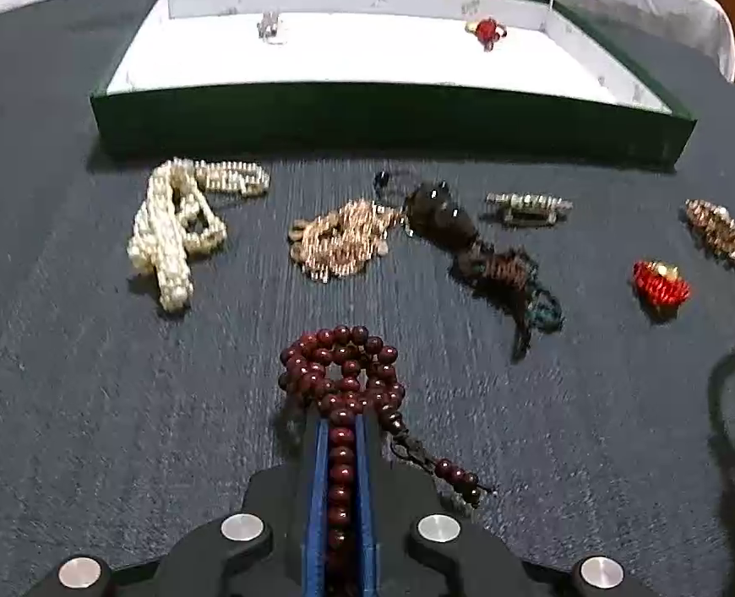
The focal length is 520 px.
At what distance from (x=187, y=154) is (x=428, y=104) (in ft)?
0.374

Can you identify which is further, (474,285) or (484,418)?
(474,285)

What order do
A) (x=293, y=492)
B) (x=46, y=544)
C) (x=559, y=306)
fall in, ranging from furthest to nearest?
(x=559, y=306) > (x=46, y=544) > (x=293, y=492)

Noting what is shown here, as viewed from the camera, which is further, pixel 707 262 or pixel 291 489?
pixel 707 262

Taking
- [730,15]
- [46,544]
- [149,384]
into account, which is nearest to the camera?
[46,544]

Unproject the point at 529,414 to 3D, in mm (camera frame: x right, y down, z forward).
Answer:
(52, 37, 157)

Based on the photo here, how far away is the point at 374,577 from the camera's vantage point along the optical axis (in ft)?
0.211

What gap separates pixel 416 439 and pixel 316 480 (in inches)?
2.63

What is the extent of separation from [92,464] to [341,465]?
8.0cm

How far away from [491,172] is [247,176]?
0.375 feet

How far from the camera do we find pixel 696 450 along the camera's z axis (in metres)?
0.152

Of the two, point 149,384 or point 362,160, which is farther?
point 362,160

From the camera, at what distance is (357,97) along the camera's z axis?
0.723 ft

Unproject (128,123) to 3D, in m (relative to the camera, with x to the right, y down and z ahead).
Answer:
(-0.107, -0.079, 0.208)

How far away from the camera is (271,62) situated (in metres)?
0.299

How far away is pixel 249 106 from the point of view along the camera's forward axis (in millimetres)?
214

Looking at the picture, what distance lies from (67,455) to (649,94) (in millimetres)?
371

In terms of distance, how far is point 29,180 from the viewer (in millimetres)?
207

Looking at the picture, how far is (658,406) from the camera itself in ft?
0.536

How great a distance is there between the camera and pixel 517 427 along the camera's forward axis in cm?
15.4

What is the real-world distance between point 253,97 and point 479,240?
114 mm

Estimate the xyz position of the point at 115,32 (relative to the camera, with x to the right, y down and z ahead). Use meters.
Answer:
(-0.197, -0.212, 0.338)

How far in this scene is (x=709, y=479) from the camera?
14.5 centimetres
